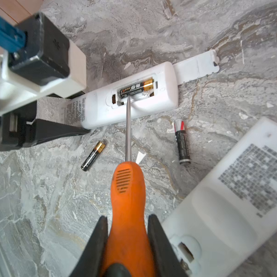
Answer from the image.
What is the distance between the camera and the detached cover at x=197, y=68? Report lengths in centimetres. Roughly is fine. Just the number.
17
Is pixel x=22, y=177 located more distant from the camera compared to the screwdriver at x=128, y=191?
yes
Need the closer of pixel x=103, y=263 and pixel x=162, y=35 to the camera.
pixel x=103, y=263
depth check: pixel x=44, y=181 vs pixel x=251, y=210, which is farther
pixel x=44, y=181
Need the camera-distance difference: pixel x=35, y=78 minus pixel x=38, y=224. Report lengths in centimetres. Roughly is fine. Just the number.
-12
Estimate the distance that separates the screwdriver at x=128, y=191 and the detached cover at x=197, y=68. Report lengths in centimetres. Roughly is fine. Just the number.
15
